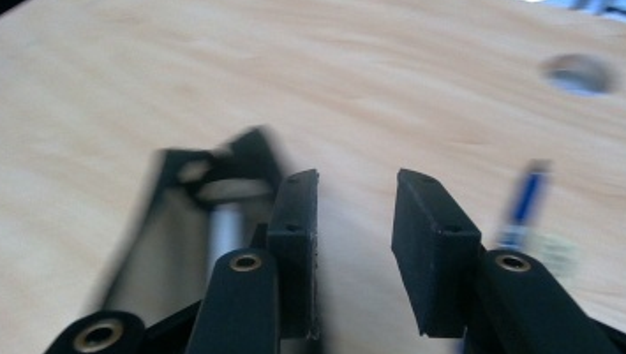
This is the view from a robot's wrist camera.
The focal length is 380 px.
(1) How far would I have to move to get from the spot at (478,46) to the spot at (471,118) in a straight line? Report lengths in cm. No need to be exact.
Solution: 9 cm
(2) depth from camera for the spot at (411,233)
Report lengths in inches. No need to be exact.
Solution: 4 in
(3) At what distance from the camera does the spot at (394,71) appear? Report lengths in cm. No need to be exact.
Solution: 32 cm
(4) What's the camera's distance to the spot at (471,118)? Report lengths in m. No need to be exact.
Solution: 0.28 m
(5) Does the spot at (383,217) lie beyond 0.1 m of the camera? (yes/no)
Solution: yes
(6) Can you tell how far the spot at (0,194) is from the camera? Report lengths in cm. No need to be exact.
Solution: 28 cm
